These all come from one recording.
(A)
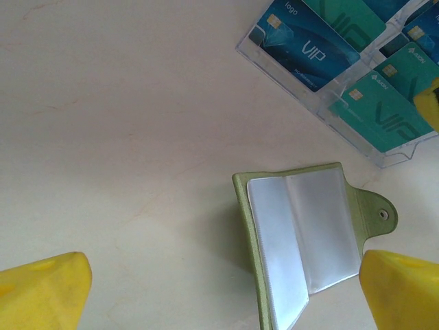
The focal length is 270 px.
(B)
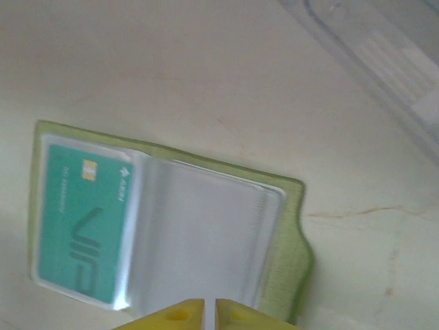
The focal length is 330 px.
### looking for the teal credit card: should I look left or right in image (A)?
right

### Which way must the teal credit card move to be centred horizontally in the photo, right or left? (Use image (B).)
right

